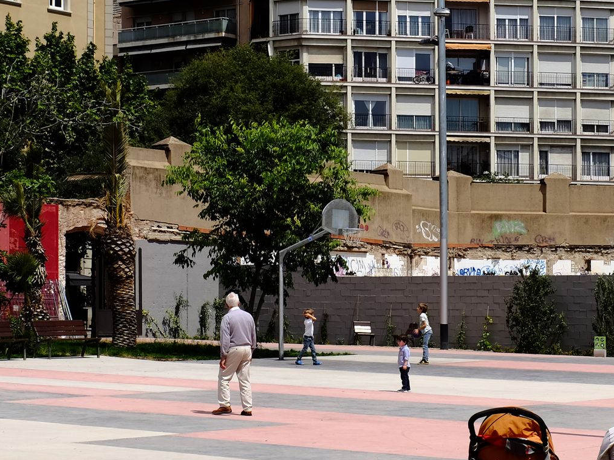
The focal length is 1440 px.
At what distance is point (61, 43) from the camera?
2323 inches

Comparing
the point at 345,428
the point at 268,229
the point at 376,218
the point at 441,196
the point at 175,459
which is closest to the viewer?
the point at 175,459

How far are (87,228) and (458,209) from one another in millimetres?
20075

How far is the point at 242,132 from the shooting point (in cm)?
3408

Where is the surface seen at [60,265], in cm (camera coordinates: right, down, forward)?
(-746, 107, 4390)

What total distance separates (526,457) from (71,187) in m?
42.6

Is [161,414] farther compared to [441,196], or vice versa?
[441,196]

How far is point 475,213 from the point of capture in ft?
198

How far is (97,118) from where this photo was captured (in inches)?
1392

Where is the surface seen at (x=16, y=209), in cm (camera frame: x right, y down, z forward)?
(-721, -51, 3605)

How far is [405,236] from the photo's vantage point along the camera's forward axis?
182ft

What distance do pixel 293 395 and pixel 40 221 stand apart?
2058cm

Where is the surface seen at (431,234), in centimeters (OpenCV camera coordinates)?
(500, 18, 5778)

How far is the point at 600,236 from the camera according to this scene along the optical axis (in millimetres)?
60537

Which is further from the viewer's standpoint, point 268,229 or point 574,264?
point 574,264

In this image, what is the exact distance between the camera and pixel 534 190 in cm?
6113

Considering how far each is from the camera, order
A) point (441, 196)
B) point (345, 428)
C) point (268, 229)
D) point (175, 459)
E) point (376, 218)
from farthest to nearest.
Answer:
point (376, 218)
point (441, 196)
point (268, 229)
point (345, 428)
point (175, 459)

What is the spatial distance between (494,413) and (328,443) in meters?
7.09

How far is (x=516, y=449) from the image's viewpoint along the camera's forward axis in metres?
8.20

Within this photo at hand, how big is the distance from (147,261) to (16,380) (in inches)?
762

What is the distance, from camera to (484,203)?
199 ft

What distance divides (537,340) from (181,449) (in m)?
24.1

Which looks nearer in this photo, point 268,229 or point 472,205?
point 268,229
